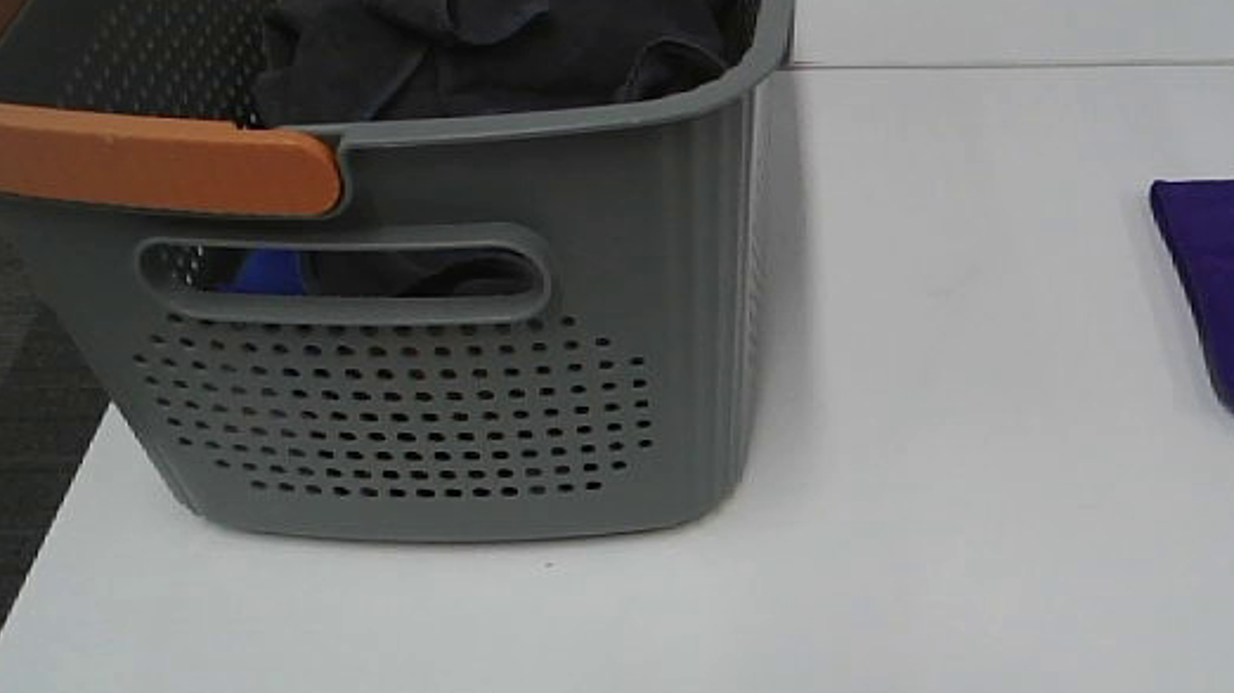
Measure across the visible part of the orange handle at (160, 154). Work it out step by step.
Real size ≈ 2.5 cm
Opposite edges: (156, 210), (163, 120)
Size in the image = sqrt((163 - 156)^2 + (210 - 120)^2) = 90 px
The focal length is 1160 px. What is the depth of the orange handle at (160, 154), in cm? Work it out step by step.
Distance = focal length * real size / size in the image = 1160 * 2.5 / 90 = 32.2 cm
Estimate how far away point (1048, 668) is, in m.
0.421
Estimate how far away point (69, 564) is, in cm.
46.9
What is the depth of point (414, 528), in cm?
45.7
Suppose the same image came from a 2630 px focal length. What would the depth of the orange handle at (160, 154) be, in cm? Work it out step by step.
Distance = focal length * real size / size in the image = 2630 * 2.5 / 90 = 73.1 cm
